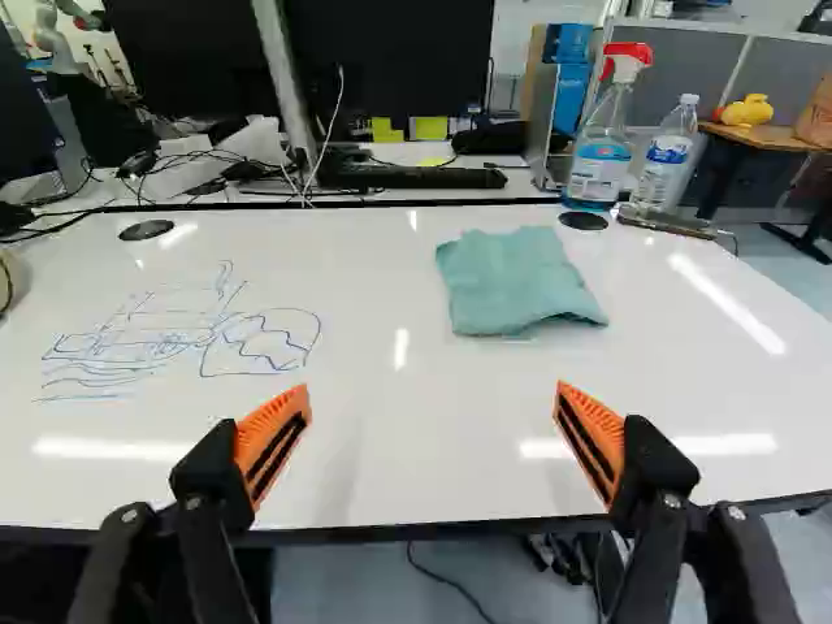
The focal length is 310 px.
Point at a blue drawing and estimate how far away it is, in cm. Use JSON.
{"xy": [169, 339], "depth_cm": 34.9}
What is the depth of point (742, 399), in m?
0.286
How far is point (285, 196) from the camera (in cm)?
69.5
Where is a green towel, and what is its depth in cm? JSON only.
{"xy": [516, 280], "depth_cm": 40.3}
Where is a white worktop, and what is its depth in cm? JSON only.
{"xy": [390, 449], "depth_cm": 25.0}
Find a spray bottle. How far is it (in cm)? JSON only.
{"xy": [602, 164], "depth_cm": 57.8}
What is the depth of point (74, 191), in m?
0.748
